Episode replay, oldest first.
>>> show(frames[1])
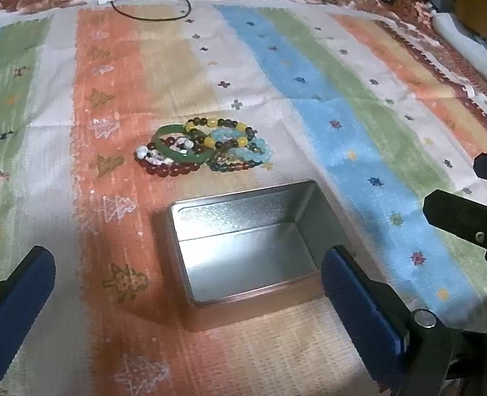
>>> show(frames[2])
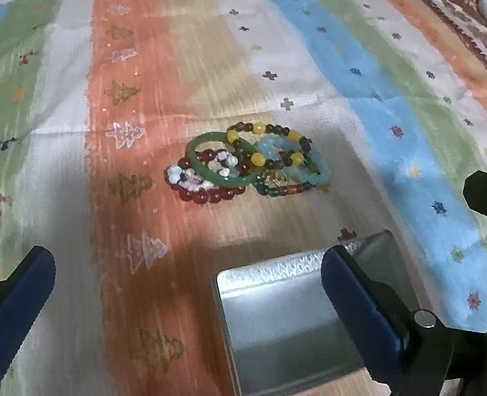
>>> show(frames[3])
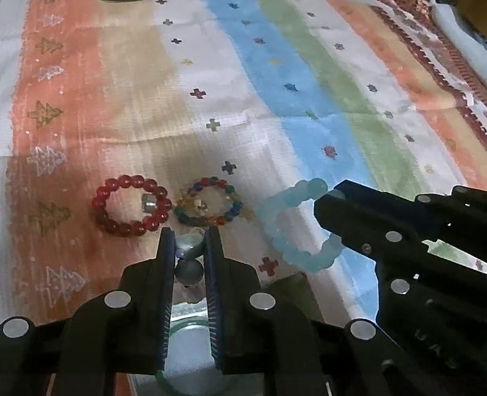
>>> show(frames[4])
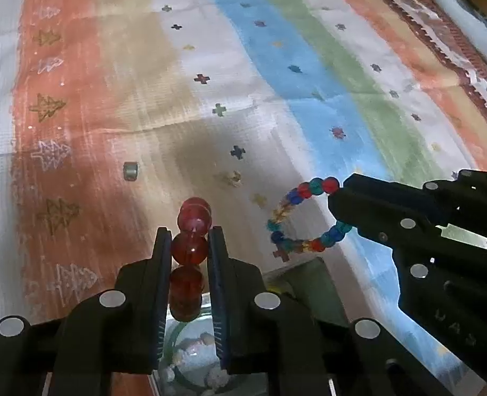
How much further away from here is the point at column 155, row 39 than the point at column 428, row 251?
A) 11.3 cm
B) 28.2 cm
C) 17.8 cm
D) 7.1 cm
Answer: B) 28.2 cm
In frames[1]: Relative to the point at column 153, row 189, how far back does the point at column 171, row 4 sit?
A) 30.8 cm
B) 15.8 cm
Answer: A) 30.8 cm
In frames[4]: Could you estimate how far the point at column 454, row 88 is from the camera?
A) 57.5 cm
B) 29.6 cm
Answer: A) 57.5 cm
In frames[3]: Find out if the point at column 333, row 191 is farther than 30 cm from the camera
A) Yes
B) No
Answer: B) No
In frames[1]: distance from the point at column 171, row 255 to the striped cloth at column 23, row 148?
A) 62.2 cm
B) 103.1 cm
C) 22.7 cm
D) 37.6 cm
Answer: C) 22.7 cm
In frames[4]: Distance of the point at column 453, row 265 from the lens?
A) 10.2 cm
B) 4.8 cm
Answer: A) 10.2 cm
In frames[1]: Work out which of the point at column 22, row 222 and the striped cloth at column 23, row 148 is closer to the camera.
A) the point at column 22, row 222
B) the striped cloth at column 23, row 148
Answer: A) the point at column 22, row 222
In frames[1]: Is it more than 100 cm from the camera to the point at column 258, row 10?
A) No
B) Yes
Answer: A) No
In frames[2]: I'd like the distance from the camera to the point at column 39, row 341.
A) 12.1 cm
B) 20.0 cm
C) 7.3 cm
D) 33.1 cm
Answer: B) 20.0 cm
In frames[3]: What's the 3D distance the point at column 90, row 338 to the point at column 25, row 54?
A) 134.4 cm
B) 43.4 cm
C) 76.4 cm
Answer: B) 43.4 cm
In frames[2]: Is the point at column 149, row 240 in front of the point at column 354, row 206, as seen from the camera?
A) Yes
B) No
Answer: A) Yes
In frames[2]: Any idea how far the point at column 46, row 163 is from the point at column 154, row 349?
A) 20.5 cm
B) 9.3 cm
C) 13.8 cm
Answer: A) 20.5 cm
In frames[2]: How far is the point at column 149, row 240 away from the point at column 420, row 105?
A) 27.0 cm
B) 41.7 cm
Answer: B) 41.7 cm
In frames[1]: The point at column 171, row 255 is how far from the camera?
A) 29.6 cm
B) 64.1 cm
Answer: A) 29.6 cm
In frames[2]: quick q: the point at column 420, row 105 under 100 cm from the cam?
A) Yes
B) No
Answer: A) Yes
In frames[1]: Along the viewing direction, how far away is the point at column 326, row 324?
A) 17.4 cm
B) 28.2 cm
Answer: B) 28.2 cm
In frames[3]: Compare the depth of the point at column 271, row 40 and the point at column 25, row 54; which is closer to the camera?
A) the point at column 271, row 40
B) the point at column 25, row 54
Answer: B) the point at column 25, row 54
